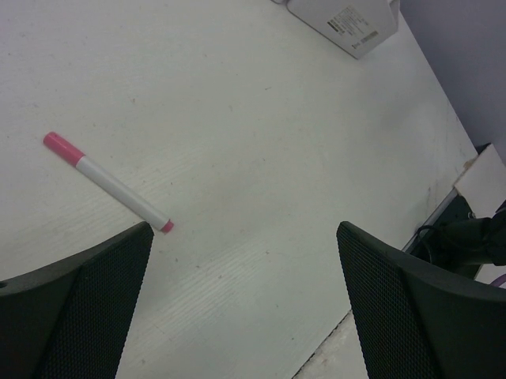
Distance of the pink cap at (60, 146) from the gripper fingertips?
18.5 cm.
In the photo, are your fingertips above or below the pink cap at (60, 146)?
Below.
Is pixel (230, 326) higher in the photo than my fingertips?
No.
